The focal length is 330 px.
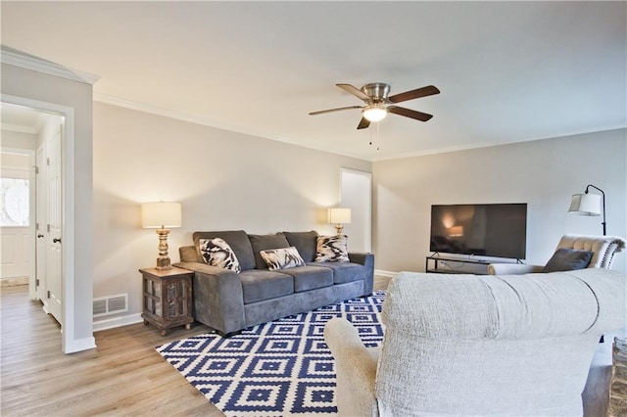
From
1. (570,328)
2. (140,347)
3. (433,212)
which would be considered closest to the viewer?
(570,328)

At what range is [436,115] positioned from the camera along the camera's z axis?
390 cm

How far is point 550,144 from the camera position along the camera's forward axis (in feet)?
15.6

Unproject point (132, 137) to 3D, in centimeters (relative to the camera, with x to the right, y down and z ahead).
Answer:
(-195, -77, 360)

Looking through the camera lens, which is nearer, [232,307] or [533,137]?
[232,307]

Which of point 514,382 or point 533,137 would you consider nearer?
point 514,382

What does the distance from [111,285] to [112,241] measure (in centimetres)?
45

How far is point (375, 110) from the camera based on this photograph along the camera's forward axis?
2980mm

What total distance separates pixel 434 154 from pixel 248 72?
4084 millimetres

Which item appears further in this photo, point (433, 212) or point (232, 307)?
point (433, 212)

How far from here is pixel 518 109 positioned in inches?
143

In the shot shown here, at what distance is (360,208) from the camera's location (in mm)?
6852

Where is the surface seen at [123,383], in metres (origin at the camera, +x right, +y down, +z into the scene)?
(-1.32, 1.21, 2.32)

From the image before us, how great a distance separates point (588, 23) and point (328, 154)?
4.13m

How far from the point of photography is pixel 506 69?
2650 mm

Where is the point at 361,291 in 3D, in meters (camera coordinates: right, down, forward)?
(0.68, 1.16, 4.68)

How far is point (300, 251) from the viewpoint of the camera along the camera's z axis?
15.9ft

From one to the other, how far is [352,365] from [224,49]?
223cm

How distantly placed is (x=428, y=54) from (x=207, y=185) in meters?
2.94

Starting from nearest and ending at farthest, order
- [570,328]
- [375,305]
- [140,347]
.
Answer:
[570,328]
[140,347]
[375,305]

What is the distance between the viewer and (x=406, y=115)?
3.08 meters

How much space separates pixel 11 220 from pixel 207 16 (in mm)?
6350

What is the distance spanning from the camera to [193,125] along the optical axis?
4.09 m
